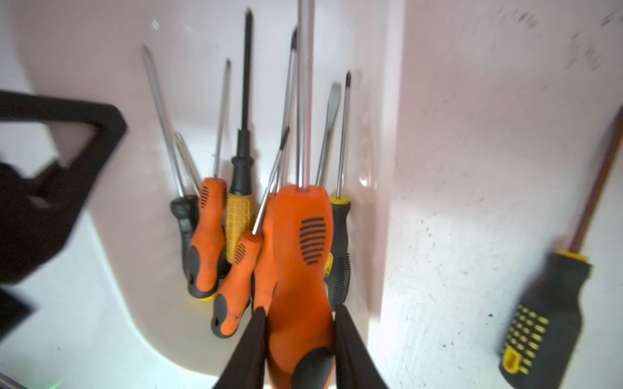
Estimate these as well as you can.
For this photo, is the big orange screwdriver at pixel [300, 256] or the spot at [65, 297] closer to the camera?
big orange screwdriver at pixel [300, 256]

Distance from camera to the spot at [458, 146]: does it exceed 400 mm?
No.

Find the depth of the spot at [417, 191]. Use mm. Number only.
166

